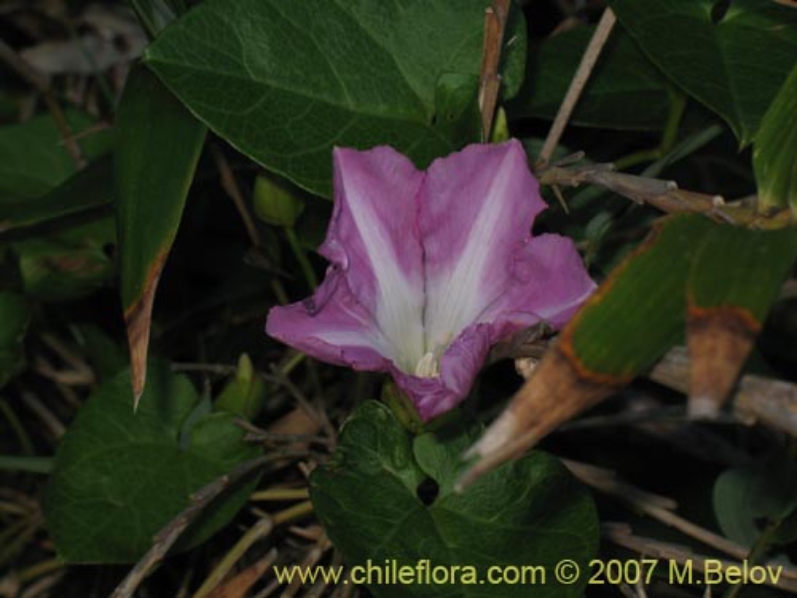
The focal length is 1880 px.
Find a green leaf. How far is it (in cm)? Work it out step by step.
Position in the image: (150, 196)
Opposite edges: (134, 394), (157, 78)
Size in the image = √((157 - 134)² + (394 - 78)²) = 317 px
Physical size ≈ 5.1 cm
Depth = focal length · physical size / size in the image = 1880 · 5.1 / 317 = 30.2 cm
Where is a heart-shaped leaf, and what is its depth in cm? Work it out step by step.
Position in the image: (139, 469)
Opposite edges: (53, 536), (227, 413)
Size in the image = √((227 - 53)² + (536 - 413)²) = 213 px
Physical size ≈ 3.6 cm
Depth = focal length · physical size / size in the image = 1880 · 3.6 / 213 = 31.8 cm
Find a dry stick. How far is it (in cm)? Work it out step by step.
Position in the image: (651, 506)
Opposite edges: (563, 460), (745, 557)
Size in the image = √((745 - 563)² + (557 - 460)²) = 206 px
Physical size ≈ 3.5 cm
Depth = focal length · physical size / size in the image = 1880 · 3.5 / 206 = 31.9 cm
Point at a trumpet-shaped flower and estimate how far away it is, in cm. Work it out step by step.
Position in the image: (432, 268)
Opposite edges: (286, 342), (544, 208)
Size in the image = √((544 - 286)² + (342 - 208)²) = 291 px
Physical size ≈ 4.4 cm
Depth = focal length · physical size / size in the image = 1880 · 4.4 / 291 = 28.4 cm
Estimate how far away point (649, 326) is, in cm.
24.6
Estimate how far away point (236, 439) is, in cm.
32.3
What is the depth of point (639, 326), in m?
0.245
